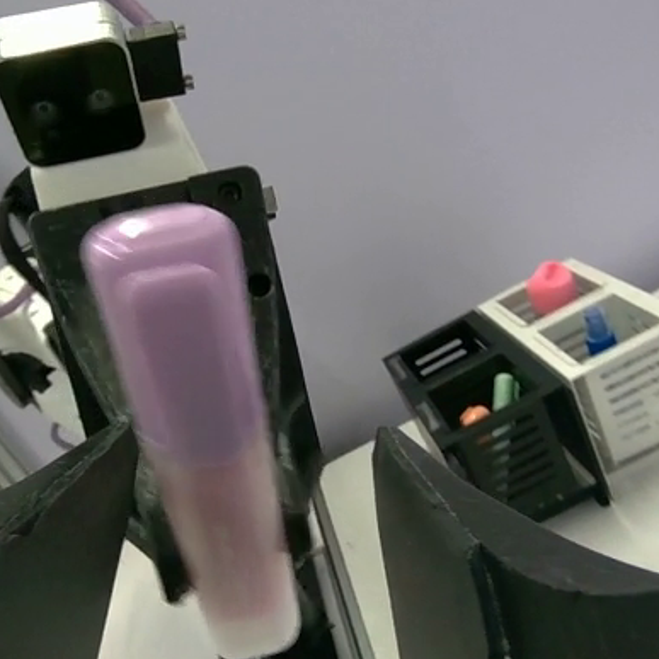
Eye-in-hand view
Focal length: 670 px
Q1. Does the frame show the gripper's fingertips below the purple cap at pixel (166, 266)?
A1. Yes.

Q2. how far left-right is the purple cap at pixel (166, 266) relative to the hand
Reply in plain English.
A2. Seen from the wrist camera, the purple cap at pixel (166, 266) is offset from the fingertips by 1.1cm to the left.

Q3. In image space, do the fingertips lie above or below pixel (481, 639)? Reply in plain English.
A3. In the shot, the fingertips are above pixel (481, 639).

